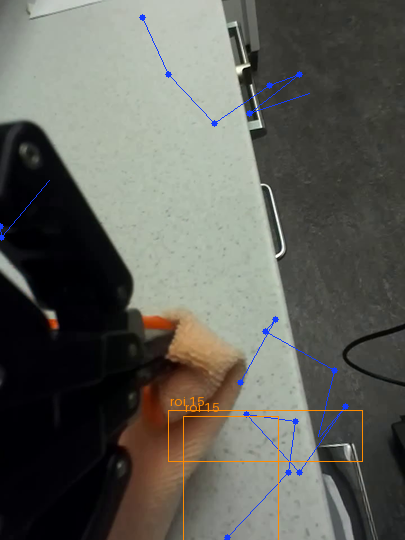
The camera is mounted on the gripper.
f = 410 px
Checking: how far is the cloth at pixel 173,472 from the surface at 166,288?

~5.0 inches

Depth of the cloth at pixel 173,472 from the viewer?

~6.7 inches

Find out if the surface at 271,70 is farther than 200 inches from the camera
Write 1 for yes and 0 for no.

0

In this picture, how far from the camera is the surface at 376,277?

~49.2 inches

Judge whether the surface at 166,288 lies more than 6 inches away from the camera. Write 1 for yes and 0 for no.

1

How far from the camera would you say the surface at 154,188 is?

~13.1 inches

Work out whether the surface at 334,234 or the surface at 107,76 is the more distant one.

the surface at 334,234

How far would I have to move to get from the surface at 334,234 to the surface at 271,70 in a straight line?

~40.1 inches

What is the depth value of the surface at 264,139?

~66.9 inches

